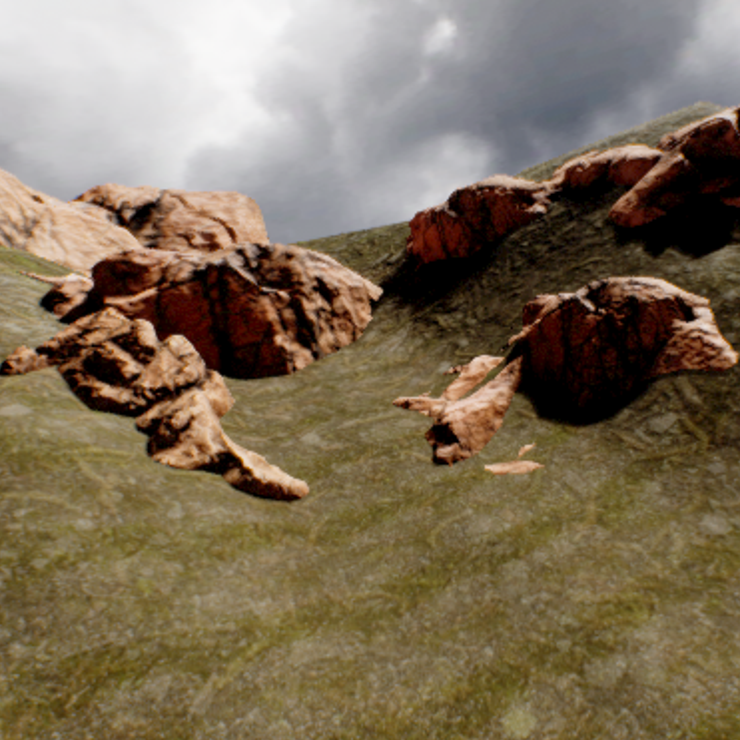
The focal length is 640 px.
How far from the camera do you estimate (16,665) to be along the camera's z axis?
42.7 feet

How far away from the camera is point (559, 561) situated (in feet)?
46.3

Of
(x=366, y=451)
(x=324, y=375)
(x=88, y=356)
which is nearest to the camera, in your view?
(x=366, y=451)

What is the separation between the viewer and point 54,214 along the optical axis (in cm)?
5469

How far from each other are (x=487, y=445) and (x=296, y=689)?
30.7 ft

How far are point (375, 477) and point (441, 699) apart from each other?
776cm

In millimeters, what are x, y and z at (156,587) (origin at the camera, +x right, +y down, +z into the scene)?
(-4416, 4592, 14723)

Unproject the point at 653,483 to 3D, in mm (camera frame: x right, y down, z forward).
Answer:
(7268, 2910, 15624)

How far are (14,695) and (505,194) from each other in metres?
27.2

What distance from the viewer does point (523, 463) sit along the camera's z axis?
1800 cm

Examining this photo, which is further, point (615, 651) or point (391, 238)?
point (391, 238)

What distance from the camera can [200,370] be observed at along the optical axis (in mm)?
23887

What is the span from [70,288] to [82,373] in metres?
11.4

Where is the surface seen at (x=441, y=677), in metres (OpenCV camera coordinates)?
(1.40, 5.68, 12.10)

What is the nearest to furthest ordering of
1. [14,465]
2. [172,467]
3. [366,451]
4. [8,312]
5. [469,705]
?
[469,705] → [14,465] → [172,467] → [366,451] → [8,312]

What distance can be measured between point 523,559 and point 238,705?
21.1 ft

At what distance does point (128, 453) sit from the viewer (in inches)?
746

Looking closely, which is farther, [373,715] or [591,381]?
[591,381]

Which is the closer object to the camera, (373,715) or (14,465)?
(373,715)

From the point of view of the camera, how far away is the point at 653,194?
24809 mm

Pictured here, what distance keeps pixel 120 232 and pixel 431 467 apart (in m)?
45.6

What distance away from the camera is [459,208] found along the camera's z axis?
108 feet

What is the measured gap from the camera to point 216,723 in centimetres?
1181
